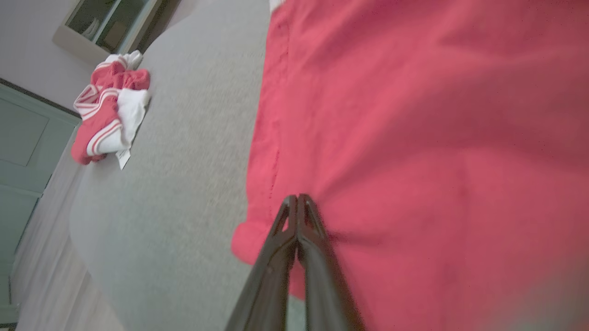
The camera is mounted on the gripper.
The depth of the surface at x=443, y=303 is seventy-one millimetres.
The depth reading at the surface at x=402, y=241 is eighty-four millimetres.
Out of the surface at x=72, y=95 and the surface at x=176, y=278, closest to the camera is the surface at x=176, y=278.
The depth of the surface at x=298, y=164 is one hundred eighteen millimetres.
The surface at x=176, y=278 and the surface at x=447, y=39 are two hundred twenty-five millimetres apart.
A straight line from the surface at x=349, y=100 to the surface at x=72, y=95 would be two thousand three hundred fifty-two millimetres long.
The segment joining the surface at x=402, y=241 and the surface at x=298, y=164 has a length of sixty millimetres.
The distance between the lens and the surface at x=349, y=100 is one hundred eleven millimetres.
